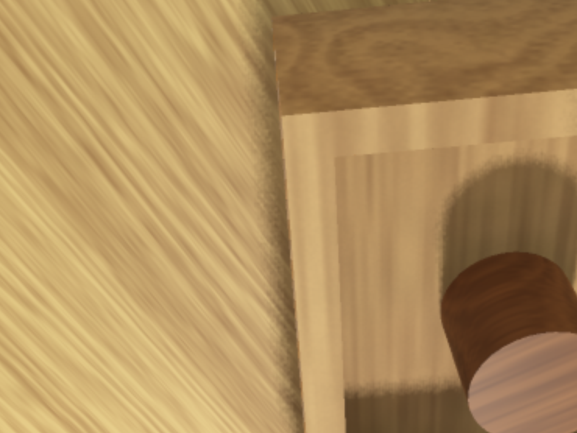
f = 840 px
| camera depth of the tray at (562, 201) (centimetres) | 17 |
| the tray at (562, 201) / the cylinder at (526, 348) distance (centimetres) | 3 |
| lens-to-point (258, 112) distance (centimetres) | 16 |
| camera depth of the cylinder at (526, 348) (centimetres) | 15 |
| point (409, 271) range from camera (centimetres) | 17 |
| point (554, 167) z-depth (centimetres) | 16 |
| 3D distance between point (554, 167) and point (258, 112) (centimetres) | 6 |
